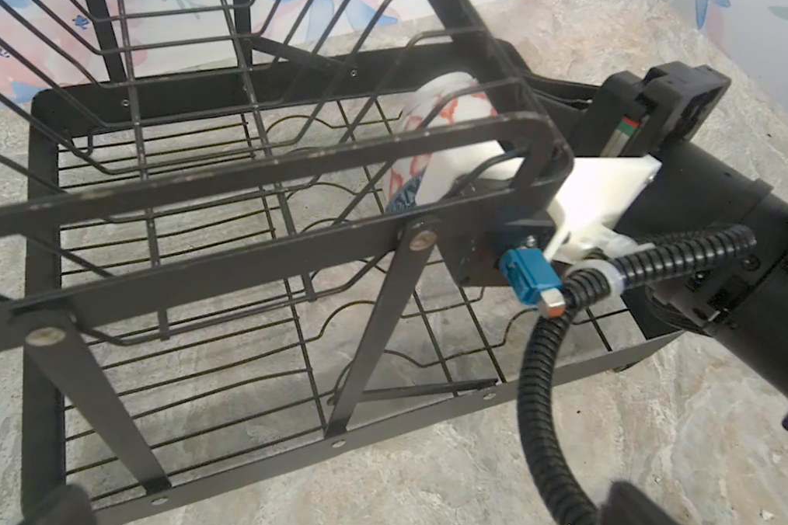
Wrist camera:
Right or left: which way to slide the gripper toward the dish rack at (242, 318)?
left
Determine the axial distance between the fingertips and the dish rack at (242, 318). Measure in inches. No need to be exact.
10 inches
